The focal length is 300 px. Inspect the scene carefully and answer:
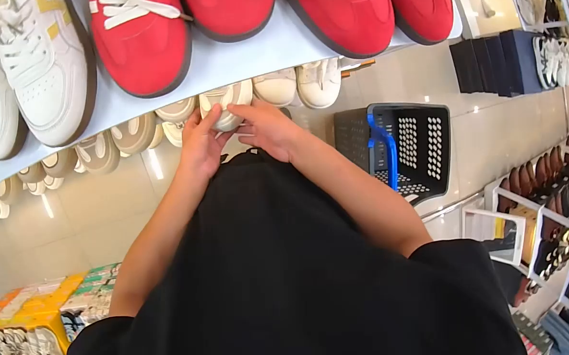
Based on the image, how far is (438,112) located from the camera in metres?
1.12

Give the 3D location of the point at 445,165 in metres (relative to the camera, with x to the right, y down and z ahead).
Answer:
(0.695, -0.054, 1.143)

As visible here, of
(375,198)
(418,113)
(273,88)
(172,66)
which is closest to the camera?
(172,66)

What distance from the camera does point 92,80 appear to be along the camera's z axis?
231 millimetres

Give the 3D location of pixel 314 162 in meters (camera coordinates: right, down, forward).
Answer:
(0.045, -0.023, 0.439)

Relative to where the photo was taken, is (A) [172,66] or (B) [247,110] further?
(B) [247,110]

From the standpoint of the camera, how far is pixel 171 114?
1.719 ft

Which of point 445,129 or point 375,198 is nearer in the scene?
point 375,198

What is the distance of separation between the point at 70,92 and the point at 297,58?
0.699ft

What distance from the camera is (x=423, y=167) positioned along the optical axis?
1.28 m

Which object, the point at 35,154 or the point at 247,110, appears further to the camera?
the point at 247,110

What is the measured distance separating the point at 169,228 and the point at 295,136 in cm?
24.5

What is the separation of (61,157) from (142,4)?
0.48 meters

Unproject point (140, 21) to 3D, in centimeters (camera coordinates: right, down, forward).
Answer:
(-10.9, -12.6, 19.2)

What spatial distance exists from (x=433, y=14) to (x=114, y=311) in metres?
0.58

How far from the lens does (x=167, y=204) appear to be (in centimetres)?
46.1

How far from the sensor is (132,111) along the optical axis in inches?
9.94

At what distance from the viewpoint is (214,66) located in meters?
0.26

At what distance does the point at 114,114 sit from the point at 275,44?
0.17m

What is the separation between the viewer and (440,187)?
1158 millimetres

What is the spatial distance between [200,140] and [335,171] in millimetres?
229

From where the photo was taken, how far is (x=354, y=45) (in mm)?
247

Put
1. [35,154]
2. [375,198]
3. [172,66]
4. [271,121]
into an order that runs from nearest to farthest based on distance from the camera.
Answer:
[172,66], [35,154], [375,198], [271,121]
